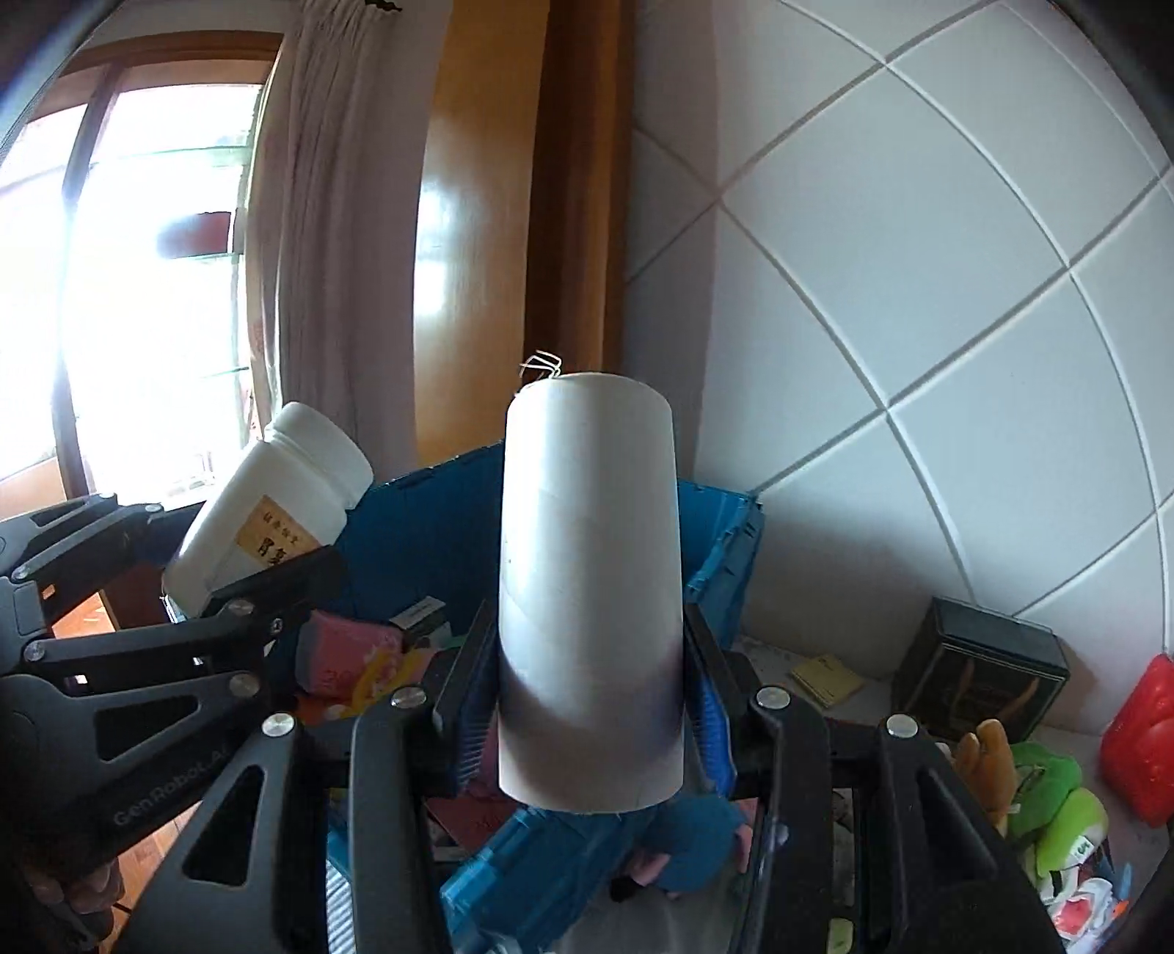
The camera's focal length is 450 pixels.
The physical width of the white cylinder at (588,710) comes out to 4.3 centimetres.
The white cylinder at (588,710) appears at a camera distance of 8.8 centimetres.
